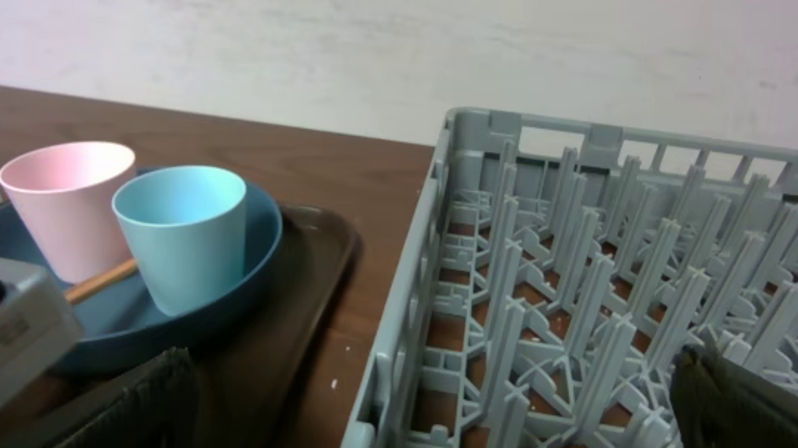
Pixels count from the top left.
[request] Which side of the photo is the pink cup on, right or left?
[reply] left
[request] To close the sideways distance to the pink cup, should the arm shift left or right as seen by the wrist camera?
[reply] left
